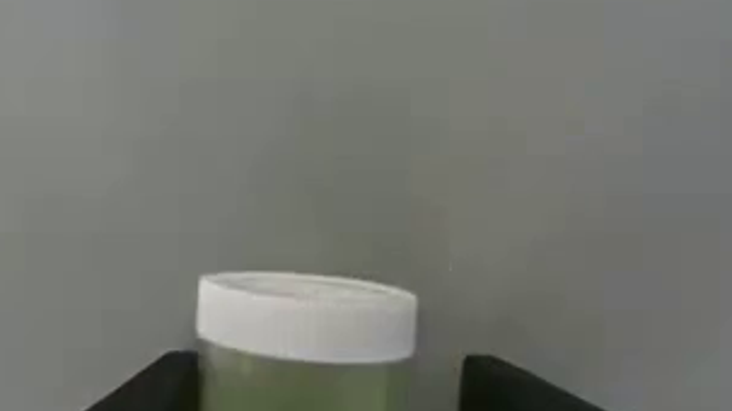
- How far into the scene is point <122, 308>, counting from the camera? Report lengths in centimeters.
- About 10.7 cm.
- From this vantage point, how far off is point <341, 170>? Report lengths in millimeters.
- About 112 mm.
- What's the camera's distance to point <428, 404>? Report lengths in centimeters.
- About 11.4 cm.
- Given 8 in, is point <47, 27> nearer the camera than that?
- Yes.
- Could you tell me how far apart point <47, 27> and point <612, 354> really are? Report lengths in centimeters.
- About 9.4 cm.
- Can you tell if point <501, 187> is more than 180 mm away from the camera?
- No.
